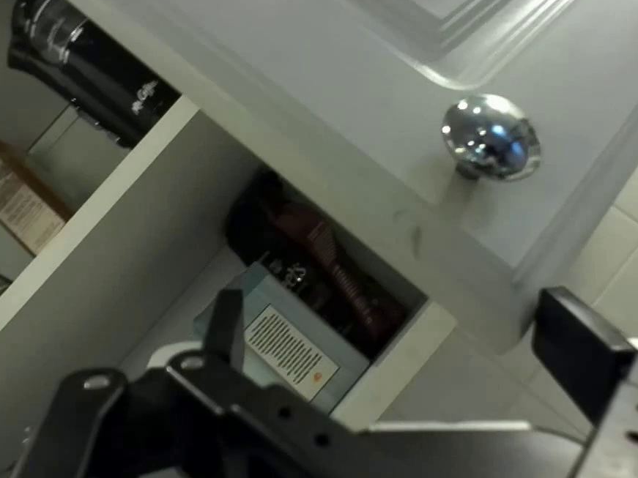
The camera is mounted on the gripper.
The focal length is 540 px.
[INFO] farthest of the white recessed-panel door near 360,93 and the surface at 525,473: white recessed-panel door near 360,93
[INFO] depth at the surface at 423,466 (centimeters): 8.2
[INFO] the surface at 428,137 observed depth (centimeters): 19.2
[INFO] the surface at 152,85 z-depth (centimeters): 43.0
